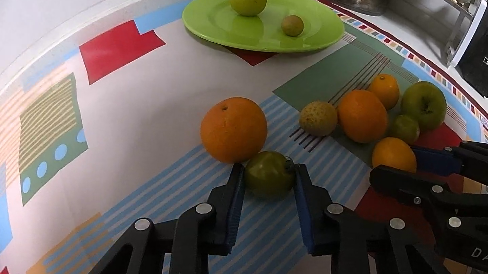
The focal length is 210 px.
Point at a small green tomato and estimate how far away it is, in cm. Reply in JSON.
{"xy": [269, 173], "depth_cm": 10.5}
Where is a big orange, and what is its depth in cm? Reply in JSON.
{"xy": [234, 133], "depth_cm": 11.3}
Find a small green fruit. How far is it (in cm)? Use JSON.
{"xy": [292, 24], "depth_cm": 22.7}
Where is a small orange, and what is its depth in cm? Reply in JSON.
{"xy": [393, 155], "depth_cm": 12.1}
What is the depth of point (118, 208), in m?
0.099
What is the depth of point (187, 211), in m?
0.074
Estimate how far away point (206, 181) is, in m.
0.123
